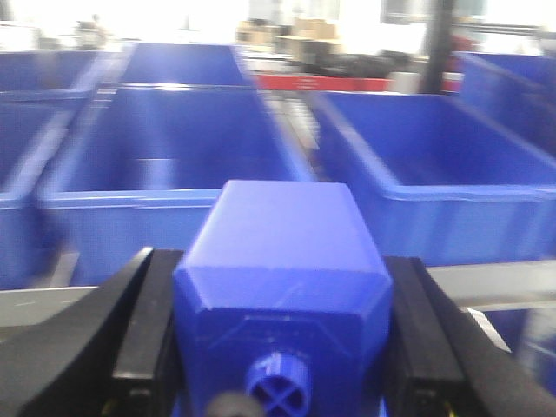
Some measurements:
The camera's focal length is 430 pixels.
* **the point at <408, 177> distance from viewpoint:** 102.9 centimeters
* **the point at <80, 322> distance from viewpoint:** 7.8 centimeters
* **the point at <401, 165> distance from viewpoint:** 109.7 centimeters
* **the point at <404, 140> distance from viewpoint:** 110.5 centimeters
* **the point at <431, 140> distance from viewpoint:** 108.8 centimeters
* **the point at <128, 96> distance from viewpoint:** 98.6 centimeters
